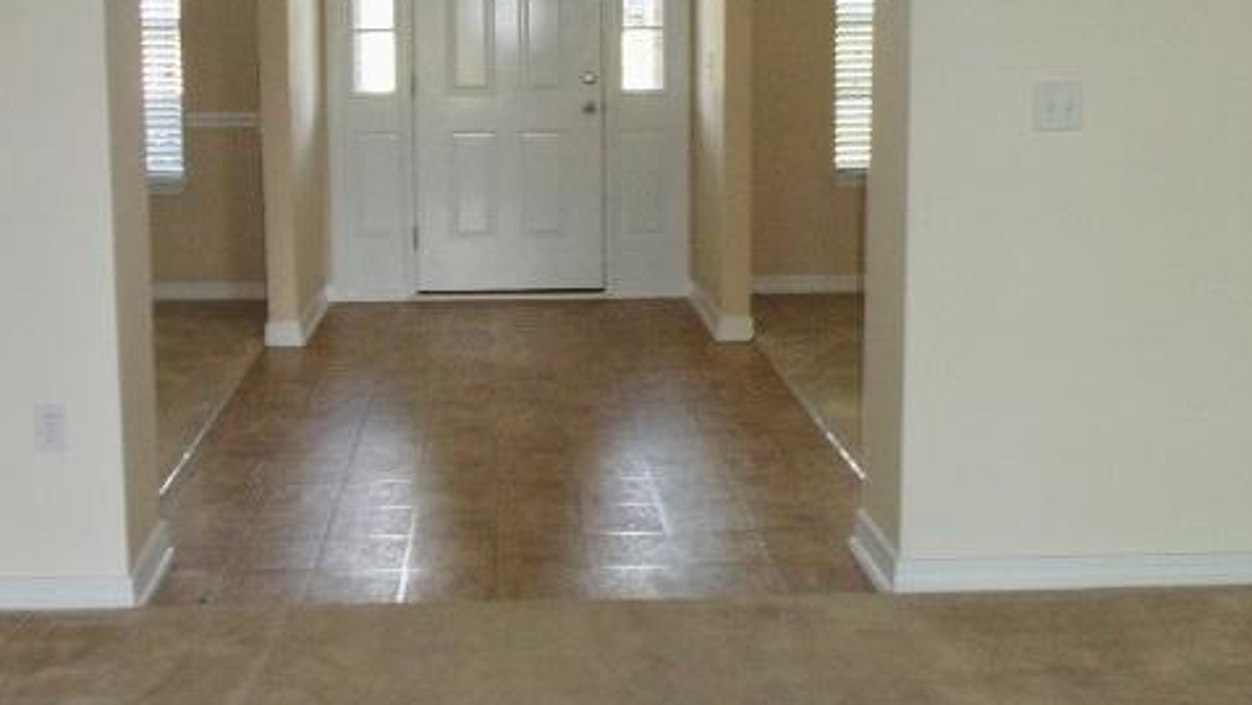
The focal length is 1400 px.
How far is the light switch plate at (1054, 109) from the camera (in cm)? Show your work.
Opposite edges: (1057, 80), (1057, 132)
Physical size ≈ 11.8 cm
Apparent size = 132 - 80 = 52 px
Depth = focal length · physical size / apparent size = 1400 · 11.8 / 52 = 317.7 cm
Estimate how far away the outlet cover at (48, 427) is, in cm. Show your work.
Opposite edges: (50, 402), (50, 452)
Physical size ≈ 11.7 cm
Apparent size = 452 - 402 = 50 px
Depth = focal length · physical size / apparent size = 1400 · 11.7 / 50 = 327.6 cm
